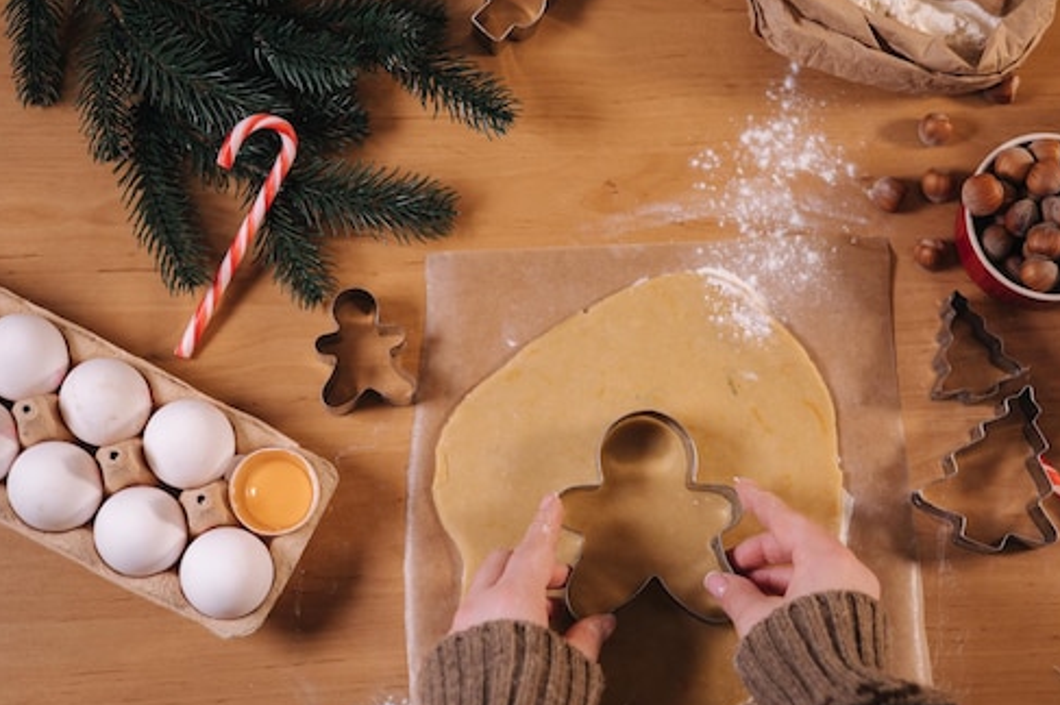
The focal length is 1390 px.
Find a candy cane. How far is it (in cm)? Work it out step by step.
Position in the image: (247, 223)
Opposite edges: (192, 355), (277, 116)
Size in pixels = √((277 - 192)² + (355 - 116)²) = 254 px
Physical size ≈ 12.6 cm
Distance = focal length × physical size / size in pixels = 1390 × 12.6 / 254 = 69.0 cm
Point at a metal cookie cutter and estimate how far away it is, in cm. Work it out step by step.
Position in the image: (649, 518)
Opposite edges: (641, 592), (656, 412)
Size in pixels = √((656 - 641)² + (592 - 412)²) = 181 px
Physical size ≈ 9.0 cm
Distance = focal length × physical size / size in pixels = 1390 × 9.0 / 181 = 69.1 cm
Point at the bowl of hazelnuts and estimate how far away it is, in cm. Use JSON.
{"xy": [1043, 220], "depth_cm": 67.9}
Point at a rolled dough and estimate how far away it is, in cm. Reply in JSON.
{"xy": [564, 431], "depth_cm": 70.2}
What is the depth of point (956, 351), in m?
0.720
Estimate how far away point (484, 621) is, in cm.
61.1
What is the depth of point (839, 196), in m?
0.731
